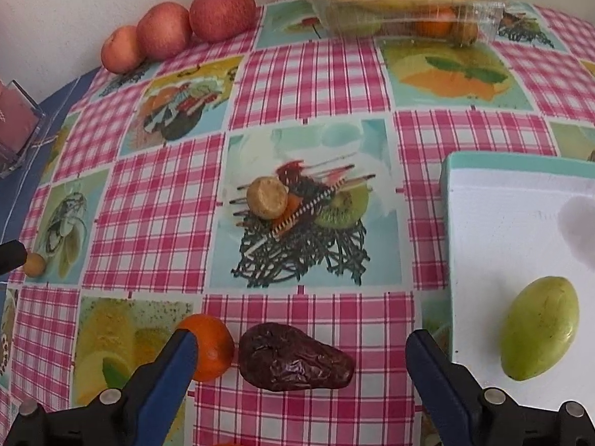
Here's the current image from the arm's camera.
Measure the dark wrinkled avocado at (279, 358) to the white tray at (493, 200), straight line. 15.1cm
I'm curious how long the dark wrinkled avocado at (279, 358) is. 5.3cm
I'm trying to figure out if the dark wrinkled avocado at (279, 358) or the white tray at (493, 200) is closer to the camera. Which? the dark wrinkled avocado
